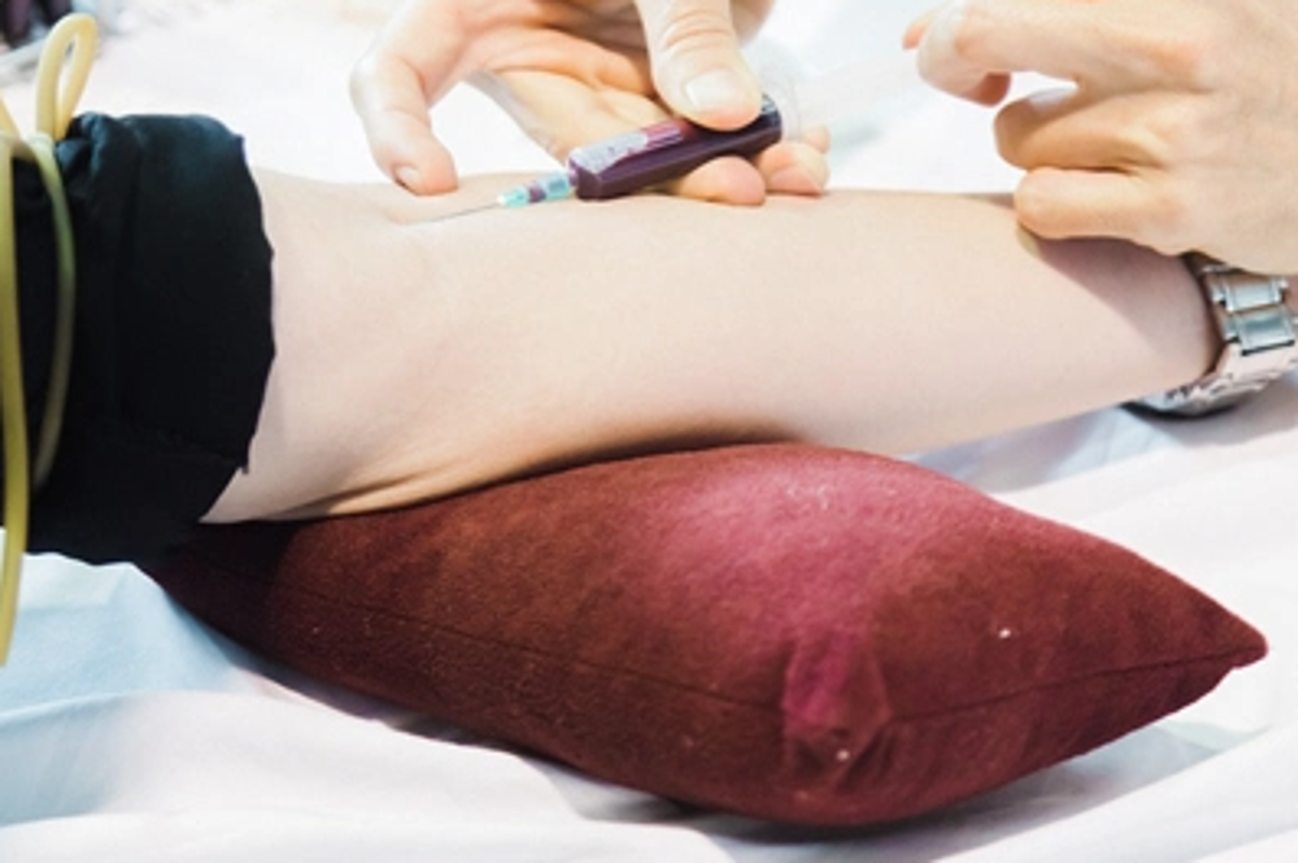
[request] Figure out the length of the maroon pillow @ 734,622.
Options: 40.7 inches | 20.5 inches | 10.3 inches
[reply] 10.3 inches
